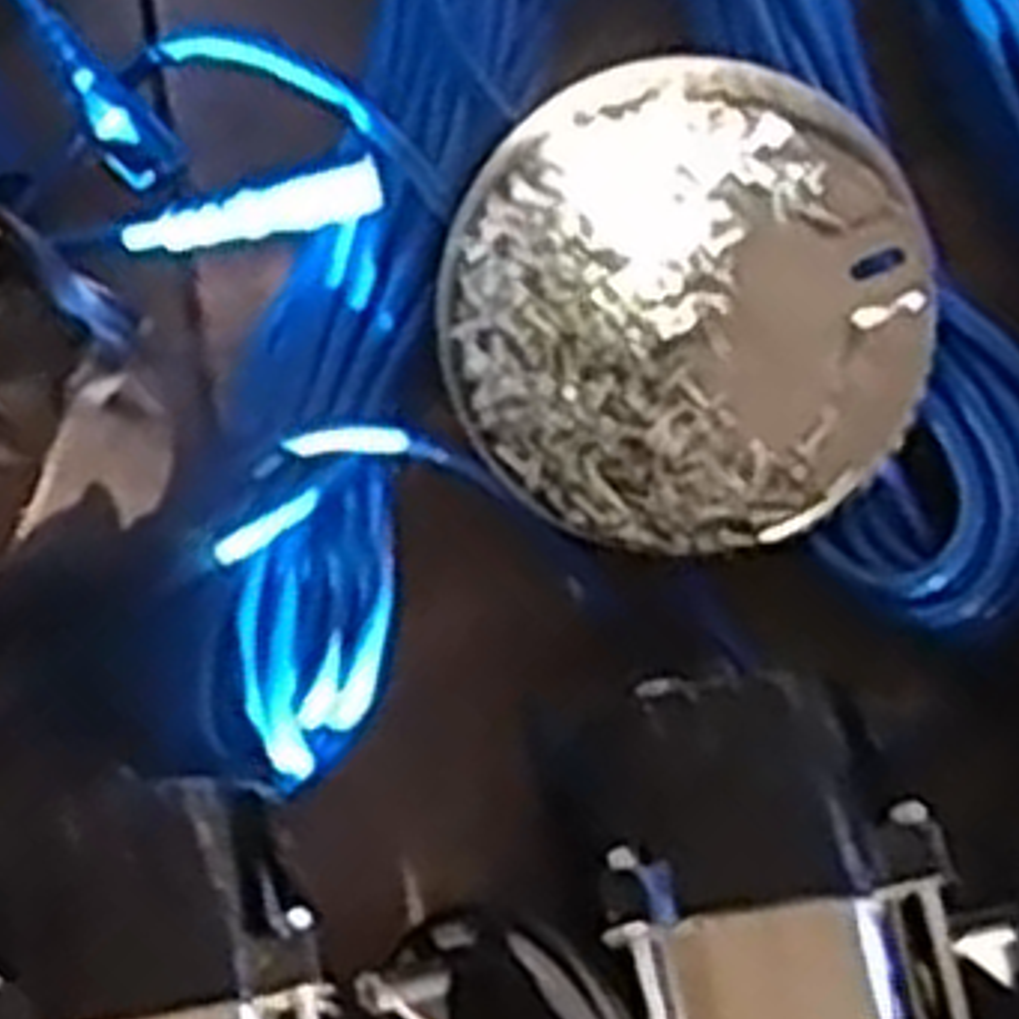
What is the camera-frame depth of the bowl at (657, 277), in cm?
60.3
